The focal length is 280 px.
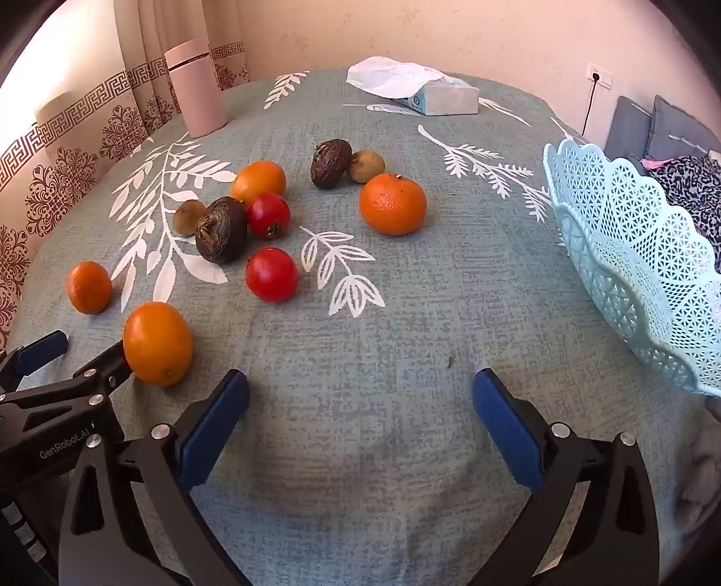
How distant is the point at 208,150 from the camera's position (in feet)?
0.87

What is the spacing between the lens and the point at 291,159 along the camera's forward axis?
0.23 metres

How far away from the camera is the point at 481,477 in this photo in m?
0.08

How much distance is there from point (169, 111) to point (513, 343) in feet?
2.46

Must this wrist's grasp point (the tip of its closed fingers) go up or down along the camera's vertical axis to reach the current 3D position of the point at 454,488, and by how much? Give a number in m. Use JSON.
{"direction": "down", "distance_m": 0.036}

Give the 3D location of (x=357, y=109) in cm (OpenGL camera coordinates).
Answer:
(0.0, 24.1, -30.1)

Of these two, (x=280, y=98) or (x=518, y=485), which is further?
(x=280, y=98)

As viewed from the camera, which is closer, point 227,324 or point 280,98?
point 227,324

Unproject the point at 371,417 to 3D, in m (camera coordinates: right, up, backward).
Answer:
(0.006, -0.048, -0.102)

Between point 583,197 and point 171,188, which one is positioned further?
point 171,188

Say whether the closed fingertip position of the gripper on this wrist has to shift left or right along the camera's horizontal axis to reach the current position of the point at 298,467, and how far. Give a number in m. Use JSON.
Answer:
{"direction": "left", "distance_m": 0.024}

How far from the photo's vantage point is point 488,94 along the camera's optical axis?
358 mm

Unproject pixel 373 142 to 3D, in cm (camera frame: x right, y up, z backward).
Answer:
(1.6, 14.9, -24.0)

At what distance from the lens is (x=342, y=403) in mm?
106

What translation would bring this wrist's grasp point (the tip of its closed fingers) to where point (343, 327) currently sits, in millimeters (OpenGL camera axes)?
(-8, 22, 0)

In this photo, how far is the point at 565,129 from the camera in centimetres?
30.4

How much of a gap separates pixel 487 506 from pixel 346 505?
0.05m

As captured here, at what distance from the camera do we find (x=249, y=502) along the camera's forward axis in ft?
0.26

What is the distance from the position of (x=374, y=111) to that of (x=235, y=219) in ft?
0.84

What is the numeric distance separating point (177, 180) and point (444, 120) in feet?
1.03

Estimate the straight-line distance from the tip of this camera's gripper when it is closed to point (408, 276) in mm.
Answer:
56

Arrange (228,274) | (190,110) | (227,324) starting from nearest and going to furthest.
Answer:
(227,324), (228,274), (190,110)

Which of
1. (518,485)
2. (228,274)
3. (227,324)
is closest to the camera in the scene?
(518,485)

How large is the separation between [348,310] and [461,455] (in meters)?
0.08

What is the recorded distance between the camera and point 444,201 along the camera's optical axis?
0.18m

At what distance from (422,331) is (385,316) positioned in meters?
0.02

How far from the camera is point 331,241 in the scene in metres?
0.16
